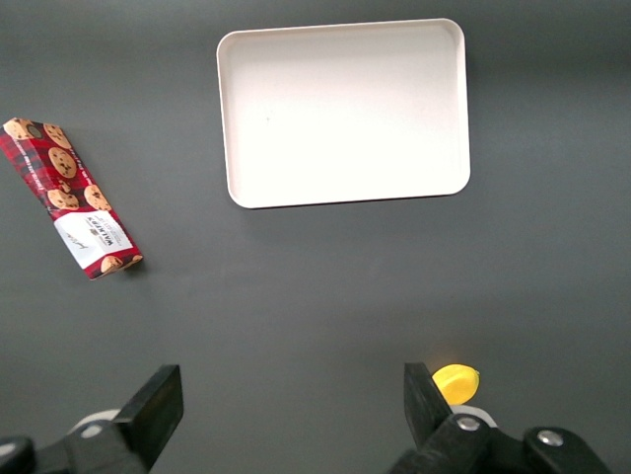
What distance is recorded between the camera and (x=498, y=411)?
629 mm

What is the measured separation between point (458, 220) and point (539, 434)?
539 mm

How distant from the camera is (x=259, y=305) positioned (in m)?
0.609

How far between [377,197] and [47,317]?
551 mm

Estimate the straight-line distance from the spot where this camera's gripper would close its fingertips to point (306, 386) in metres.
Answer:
0.492

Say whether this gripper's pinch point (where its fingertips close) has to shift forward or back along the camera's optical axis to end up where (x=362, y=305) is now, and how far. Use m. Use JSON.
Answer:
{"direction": "forward", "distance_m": 0.448}

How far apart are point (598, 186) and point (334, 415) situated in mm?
558

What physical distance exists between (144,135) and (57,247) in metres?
0.222

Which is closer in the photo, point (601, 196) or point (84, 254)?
point (84, 254)

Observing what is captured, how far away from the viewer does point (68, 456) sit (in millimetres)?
95

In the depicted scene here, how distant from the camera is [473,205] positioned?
60.1 cm

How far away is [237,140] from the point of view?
0.586m

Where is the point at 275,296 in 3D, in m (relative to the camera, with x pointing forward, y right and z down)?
(0.608, -0.068, 0.086)

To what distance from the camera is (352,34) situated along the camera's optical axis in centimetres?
57.6

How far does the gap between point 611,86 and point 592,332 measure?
387mm

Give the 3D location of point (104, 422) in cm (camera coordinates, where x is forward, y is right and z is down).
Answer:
(10.9, -6.1, 5.2)

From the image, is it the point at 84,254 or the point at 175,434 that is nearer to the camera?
the point at 84,254

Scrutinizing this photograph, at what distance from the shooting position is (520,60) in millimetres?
579

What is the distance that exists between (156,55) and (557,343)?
2.545ft

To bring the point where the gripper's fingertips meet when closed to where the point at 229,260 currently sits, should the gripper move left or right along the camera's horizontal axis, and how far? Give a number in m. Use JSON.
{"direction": "left", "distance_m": 0.128}

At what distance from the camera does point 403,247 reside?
606 mm

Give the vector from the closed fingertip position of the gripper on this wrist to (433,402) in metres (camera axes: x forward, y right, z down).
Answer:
(-0.048, 0.047, -0.004)

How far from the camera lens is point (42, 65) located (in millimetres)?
567

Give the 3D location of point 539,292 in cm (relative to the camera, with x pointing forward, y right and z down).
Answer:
(61.3, 35.7, 8.1)

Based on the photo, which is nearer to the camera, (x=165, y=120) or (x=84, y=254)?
(x=84, y=254)
